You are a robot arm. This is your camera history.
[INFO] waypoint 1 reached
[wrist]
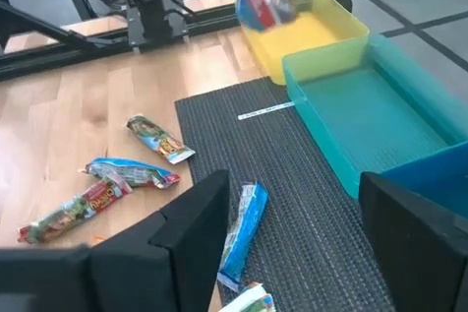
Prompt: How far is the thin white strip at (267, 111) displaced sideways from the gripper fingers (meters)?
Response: Around 0.007 m to the left.

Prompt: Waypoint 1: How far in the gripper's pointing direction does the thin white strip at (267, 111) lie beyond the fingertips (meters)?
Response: 0.413 m more.

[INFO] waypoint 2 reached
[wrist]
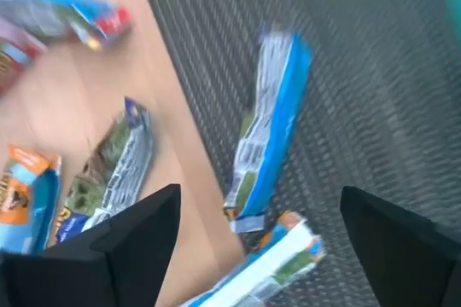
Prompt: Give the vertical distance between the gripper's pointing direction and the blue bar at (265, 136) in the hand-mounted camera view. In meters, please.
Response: Offset is 0.007 m up.

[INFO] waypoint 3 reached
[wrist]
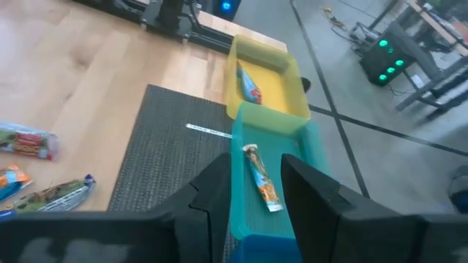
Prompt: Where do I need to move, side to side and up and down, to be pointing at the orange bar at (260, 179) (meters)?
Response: The move is 0.038 m to the right and 0.182 m down.

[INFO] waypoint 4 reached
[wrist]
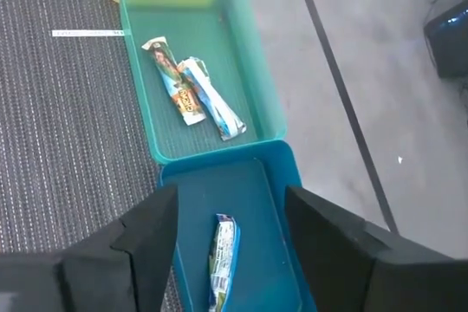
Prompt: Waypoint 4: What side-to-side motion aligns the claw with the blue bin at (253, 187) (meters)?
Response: Estimate: 0.061 m to the right.

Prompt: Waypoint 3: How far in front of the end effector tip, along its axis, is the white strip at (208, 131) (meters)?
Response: The white strip at (208, 131): 0.359 m.

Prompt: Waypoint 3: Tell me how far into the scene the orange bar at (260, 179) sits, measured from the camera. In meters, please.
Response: It's roughly 0.437 m from the lens.

